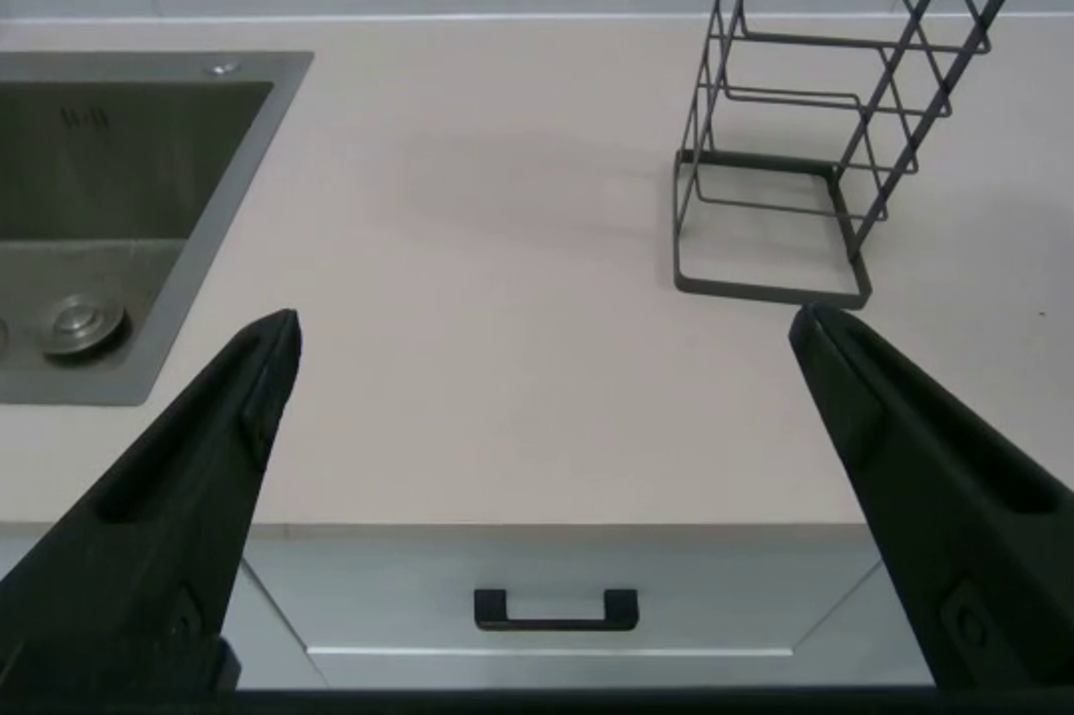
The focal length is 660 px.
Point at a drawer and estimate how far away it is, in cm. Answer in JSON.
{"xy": [738, 586], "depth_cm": 40.3}
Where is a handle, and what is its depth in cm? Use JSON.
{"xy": [618, 620], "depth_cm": 41.4}
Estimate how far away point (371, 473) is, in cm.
33.0
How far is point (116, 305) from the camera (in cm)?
64.7
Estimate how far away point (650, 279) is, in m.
0.423
